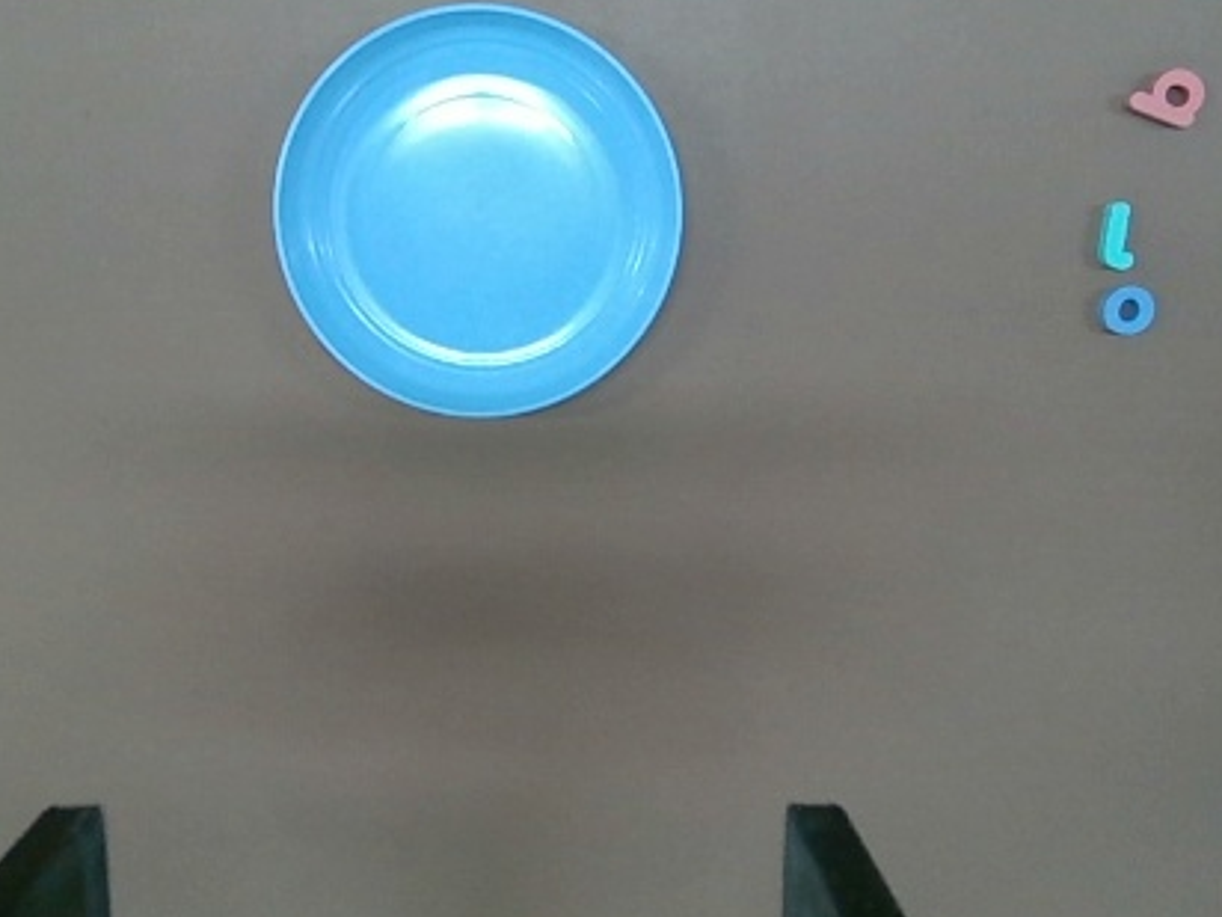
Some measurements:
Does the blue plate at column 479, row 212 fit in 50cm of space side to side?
Yes.
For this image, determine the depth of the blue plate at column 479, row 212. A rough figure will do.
Approximately 57cm.
